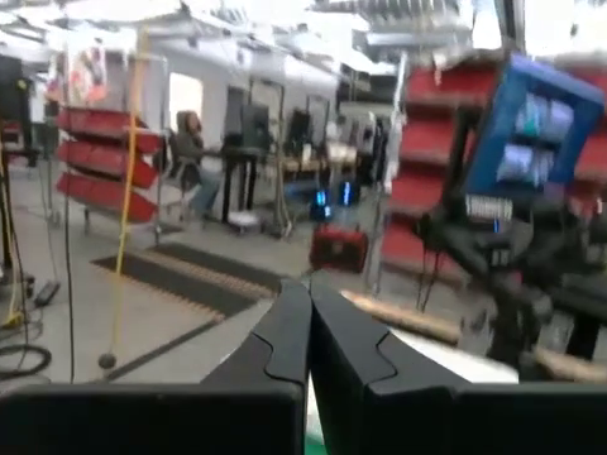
What's the distance to pixel (183, 362) from the camera position? roughly 2.3 m
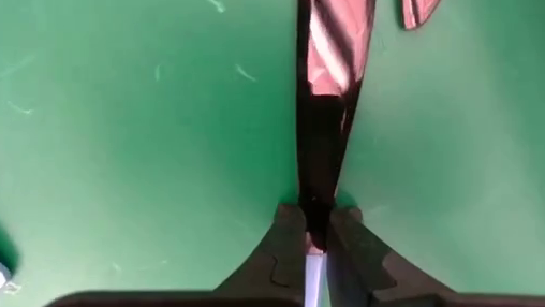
What's the distance to pixel (218, 210) from the camera position? roughly 0.1 m
